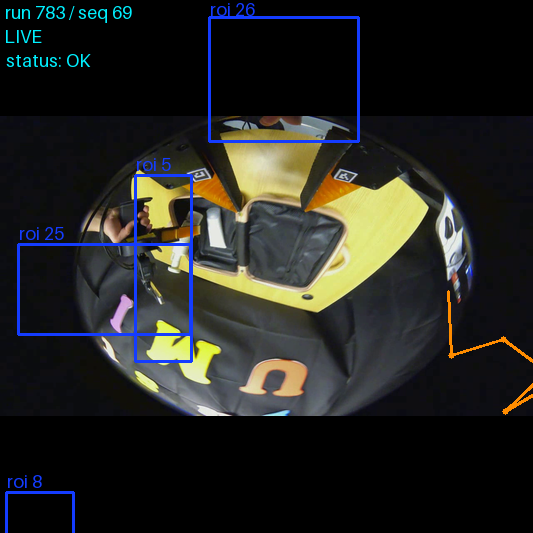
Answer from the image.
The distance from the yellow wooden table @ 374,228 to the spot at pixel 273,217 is 10.1 inches.
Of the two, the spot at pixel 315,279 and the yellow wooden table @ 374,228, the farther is the spot at pixel 315,279.
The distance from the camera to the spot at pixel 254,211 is 10.6 inches.
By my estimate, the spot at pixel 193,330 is 17.5 inches from the camera.
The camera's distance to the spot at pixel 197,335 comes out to 17.3 inches.
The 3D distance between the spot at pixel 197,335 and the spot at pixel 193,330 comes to 1.2 inches.
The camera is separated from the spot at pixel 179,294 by 21.7 inches.
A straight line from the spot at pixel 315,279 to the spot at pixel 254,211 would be 10.1 inches long.
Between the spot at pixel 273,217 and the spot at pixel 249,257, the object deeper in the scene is the spot at pixel 249,257.
